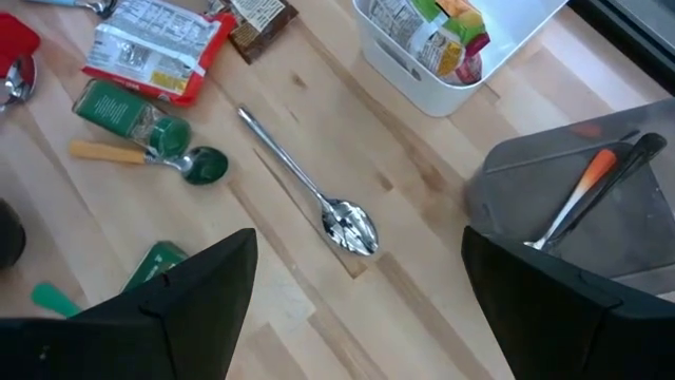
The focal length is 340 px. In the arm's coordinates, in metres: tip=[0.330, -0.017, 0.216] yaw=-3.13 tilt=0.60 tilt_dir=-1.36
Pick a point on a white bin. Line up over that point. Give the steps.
White bin: pixel (443, 57)
Spot straight below the gripper: (379, 259)
Offset right in the picture ≈ 0.054 m
Offset up in the picture ≈ 0.148 m
Picture right, in the arm's axes = (cos(yaw), sin(yaw)) = (cos(-3.13), sin(-3.13)) = (-1.000, -0.012)
Picture up, in the arm's axes = (-sin(yaw), cos(yaw)) = (0.012, -1.000)
Move = offset right · picture right + offset up · picture up = 0.054 · (-1.000, -0.012) + 0.148 · (0.012, -1.000) = (-0.052, -0.149) m
New position = tip + move = (0.330, -0.017) + (-0.052, -0.149) = (0.278, -0.166) m
Distance to move = √((-0.052)² + (-0.149)²) = 0.158 m
Already lined up (within 0.02 m)? 0.158 ≥ 0.02, so no
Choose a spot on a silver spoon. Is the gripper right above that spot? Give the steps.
Silver spoon: pixel (349, 226)
Spot straight below the gripper: (379, 259)
Offset right in the picture ≈ -0.027 m
Offset up in the picture ≈ 0.031 m
Picture right, in the arm's axes = (cos(yaw), sin(yaw)) = (cos(-3.13), sin(-3.13)) = (-1.000, -0.012)
Picture up, in the arm's axes = (-sin(yaw), cos(yaw)) = (0.012, -1.000)
Move = offset right · picture right + offset up · picture up = -0.027 · (-1.000, -0.012) + 0.031 · (0.012, -1.000) = (0.027, -0.031) m
New position = tip + move = (0.330, -0.017) + (0.027, -0.031) = (0.357, -0.048) m
Distance to move = √(0.027² + (-0.031)²) = 0.041 m
Lined up (within 0.02 m)? 0.041 ≥ 0.02, so no
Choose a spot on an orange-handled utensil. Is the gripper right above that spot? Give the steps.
Orange-handled utensil: pixel (579, 195)
Spot straight below the gripper: (379, 259)
Offset right in the picture ≈ 0.187 m
Offset up in the picture ≈ 0.057 m
Picture right, in the arm's axes = (cos(yaw), sin(yaw)) = (cos(-3.13), sin(-3.13)) = (-1.000, -0.012)
Picture up, in the arm's axes = (-sin(yaw), cos(yaw)) = (0.012, -1.000)
Move = offset right · picture right + offset up · picture up = 0.187 · (-1.000, -0.012) + 0.057 · (0.012, -1.000) = (-0.186, -0.059) m
New position = tip + move = (0.330, -0.017) + (-0.186, -0.059) = (0.144, -0.076) m
Distance to move = √((-0.186)² + (-0.059)²) = 0.195 m
Lined up (within 0.02 m)? 0.195 ≥ 0.02, so no
